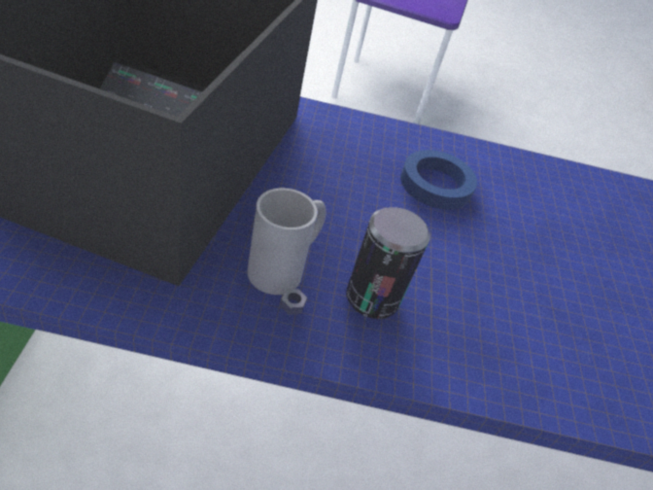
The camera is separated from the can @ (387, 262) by 23.2 in.
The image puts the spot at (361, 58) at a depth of 110.8 in.
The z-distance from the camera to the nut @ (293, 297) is 25.7 in.
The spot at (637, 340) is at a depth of 28.3 in.
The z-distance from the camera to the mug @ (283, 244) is 23.5 in.
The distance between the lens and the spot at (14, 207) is 25.0 in.
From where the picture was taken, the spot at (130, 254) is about 24.6 in away.
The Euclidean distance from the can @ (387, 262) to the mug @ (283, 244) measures 4.4 in.
